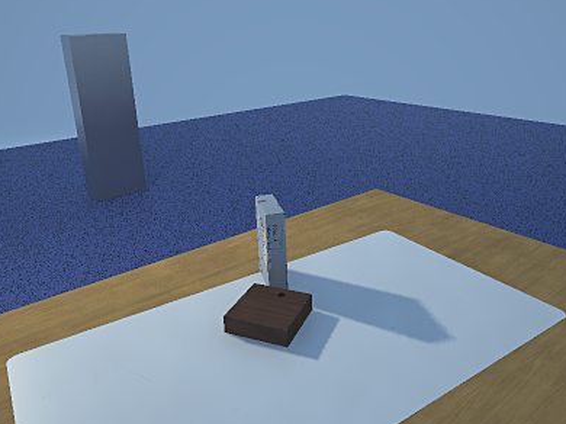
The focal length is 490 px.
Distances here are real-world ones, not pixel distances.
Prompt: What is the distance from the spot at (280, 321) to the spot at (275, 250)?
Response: 10 cm

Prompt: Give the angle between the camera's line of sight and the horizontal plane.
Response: 22°

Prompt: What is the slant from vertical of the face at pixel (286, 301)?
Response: 88°

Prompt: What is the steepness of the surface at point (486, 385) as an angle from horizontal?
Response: 0°

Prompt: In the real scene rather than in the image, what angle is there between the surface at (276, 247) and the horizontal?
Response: 90°

